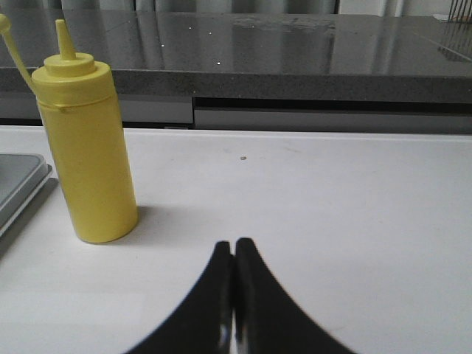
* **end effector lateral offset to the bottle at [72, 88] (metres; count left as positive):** +0.126
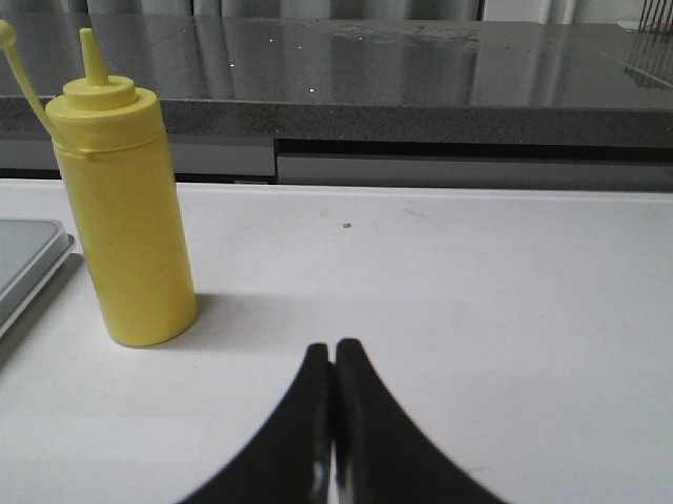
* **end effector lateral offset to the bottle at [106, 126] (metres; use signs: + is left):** +0.124
